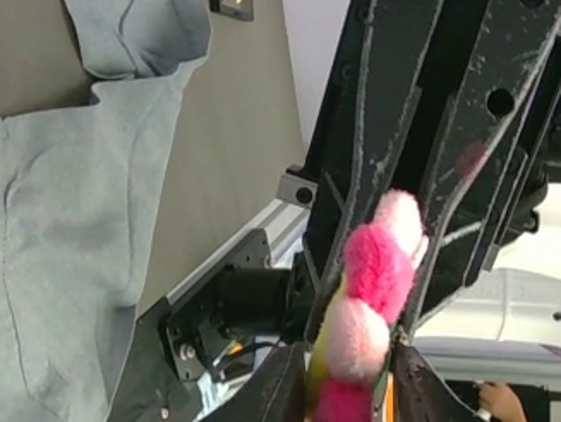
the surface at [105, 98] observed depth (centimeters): 46
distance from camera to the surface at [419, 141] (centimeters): 19
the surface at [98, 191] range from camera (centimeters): 46
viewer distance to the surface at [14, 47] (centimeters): 41
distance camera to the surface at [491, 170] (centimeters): 21
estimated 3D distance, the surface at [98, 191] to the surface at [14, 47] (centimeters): 10
